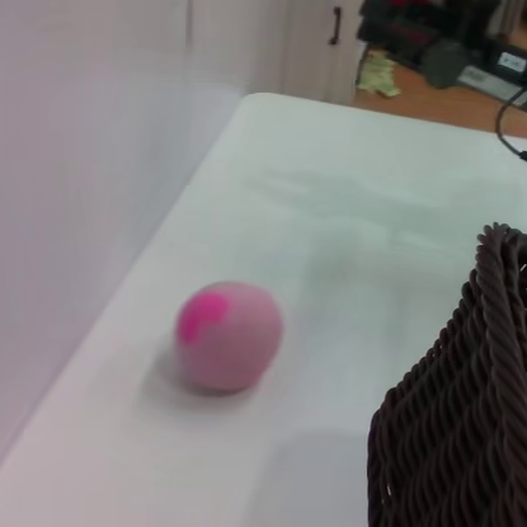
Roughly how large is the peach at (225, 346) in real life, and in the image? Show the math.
Real size ≈ 6.6 cm
Endpoints: (219, 393), (235, 282)
Size in pixels = √((235 - 219)² + (393 - 282)²) = 112 px
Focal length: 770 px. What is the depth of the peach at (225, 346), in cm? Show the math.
Distance from the camera = focal length × real size / size in pixels = 770 × 6.6 / 112 = 45.4 cm
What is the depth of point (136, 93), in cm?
49.7
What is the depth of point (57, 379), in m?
0.457
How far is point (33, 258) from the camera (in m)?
0.395
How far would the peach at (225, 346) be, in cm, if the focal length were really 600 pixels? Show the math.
Distance from the camera = focal length × real size / size in pixels = 600 × 6.6 / 112 = 35.4 cm
